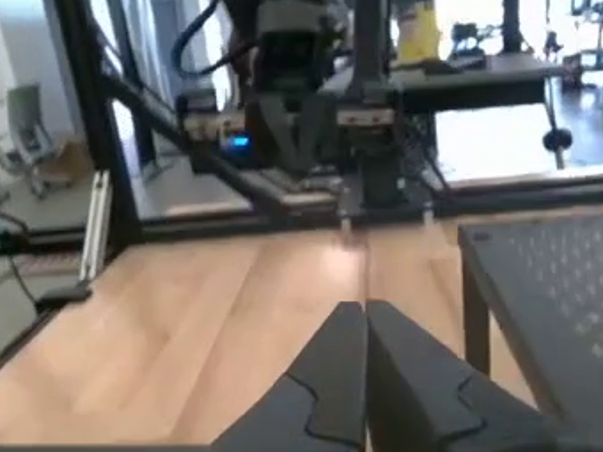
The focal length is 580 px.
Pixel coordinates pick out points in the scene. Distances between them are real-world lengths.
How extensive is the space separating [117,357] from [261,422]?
48.4 cm

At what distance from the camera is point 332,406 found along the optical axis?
65 millimetres

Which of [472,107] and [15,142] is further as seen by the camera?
[15,142]

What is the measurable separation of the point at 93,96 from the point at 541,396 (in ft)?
2.25

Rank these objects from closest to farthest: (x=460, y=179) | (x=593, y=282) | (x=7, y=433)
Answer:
(x=593, y=282) < (x=7, y=433) < (x=460, y=179)

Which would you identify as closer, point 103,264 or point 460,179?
point 103,264

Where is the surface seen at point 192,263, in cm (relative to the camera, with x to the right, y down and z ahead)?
(-13.2, 4.5, 70.6)

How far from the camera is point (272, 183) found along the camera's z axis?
891 millimetres

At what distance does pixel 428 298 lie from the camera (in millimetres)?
537

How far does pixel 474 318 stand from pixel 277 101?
0.22 metres

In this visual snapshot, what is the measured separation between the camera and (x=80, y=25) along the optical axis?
2.327 ft

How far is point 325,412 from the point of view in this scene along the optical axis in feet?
0.21

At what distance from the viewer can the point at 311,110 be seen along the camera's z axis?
1.446 feet

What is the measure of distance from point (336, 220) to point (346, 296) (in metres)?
0.21

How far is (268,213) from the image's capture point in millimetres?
779

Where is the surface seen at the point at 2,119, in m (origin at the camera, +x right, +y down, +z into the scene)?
(-2.118, -0.757, 4.113)

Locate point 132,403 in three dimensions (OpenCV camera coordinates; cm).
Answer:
(-12.8, 13.4, 43.7)

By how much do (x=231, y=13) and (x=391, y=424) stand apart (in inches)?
17.65

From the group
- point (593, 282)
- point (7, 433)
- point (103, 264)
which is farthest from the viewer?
point (103, 264)

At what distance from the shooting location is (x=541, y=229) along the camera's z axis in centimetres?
28.9

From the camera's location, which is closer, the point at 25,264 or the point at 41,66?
the point at 25,264

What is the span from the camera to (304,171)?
0.41m

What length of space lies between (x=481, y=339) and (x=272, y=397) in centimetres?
30.7
